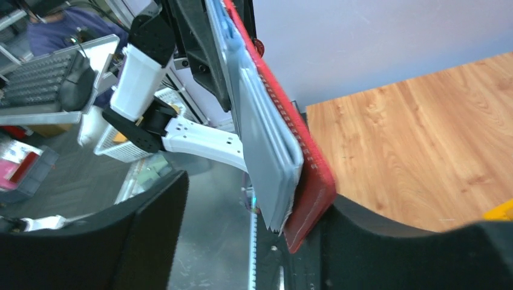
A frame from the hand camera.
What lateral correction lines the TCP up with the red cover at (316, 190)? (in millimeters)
26 millimeters to the right.
